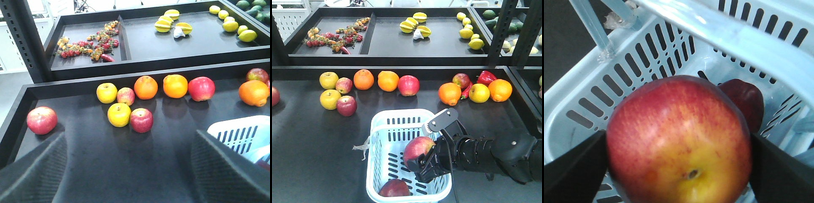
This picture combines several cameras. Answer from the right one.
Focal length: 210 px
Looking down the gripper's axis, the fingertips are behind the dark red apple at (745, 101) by 123 mm.
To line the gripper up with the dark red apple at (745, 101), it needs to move 79 mm to the right.
